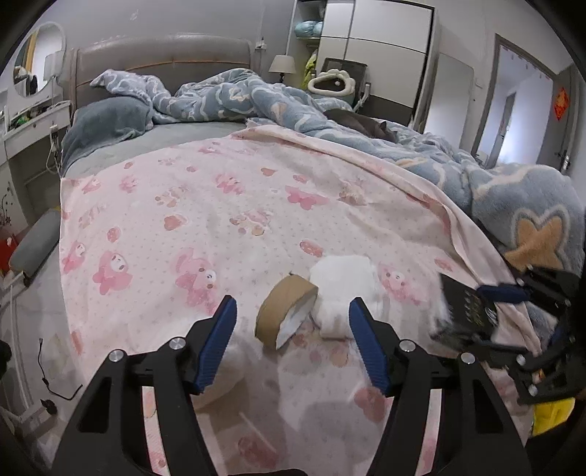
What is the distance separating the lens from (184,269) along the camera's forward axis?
0.198 meters

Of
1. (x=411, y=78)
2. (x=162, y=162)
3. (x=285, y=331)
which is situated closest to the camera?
(x=285, y=331)

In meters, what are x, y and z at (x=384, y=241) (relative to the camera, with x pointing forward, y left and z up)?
(0.257, -0.113, 0.001)

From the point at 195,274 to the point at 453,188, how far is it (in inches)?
14.06

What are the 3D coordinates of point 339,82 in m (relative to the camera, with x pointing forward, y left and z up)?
(1.530, -0.408, 1.359)

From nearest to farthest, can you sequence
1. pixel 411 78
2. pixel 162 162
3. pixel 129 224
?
pixel 129 224 < pixel 162 162 < pixel 411 78

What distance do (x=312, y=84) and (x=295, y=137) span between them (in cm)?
163.4

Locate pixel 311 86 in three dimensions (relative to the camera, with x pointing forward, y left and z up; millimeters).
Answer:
(1563, -173, 1318)

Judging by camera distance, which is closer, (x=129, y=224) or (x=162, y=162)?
(x=129, y=224)

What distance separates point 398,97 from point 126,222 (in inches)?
83.69

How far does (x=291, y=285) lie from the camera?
0.147 metres

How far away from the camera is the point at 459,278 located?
231mm

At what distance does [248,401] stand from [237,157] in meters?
0.425

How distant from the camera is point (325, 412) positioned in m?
0.118

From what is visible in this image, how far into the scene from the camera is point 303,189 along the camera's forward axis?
342 millimetres

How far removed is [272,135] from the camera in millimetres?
448

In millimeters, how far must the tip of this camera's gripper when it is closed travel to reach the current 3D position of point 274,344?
36

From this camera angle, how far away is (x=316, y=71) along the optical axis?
1708 millimetres

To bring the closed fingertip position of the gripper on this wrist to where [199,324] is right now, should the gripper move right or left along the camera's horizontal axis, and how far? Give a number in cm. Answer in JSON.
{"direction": "left", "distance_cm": 3.9}

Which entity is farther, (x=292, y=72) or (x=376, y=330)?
(x=292, y=72)

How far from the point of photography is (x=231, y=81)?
3.969 feet

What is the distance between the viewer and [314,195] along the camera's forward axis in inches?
12.64

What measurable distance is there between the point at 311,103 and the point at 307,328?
85.8cm

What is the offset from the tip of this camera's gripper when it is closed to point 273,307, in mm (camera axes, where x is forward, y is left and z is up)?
(5, 11, -5)

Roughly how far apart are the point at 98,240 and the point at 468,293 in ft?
1.302

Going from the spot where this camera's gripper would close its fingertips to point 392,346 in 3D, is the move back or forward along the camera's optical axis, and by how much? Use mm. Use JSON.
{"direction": "back", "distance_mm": 55}

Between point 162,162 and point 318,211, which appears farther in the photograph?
point 162,162
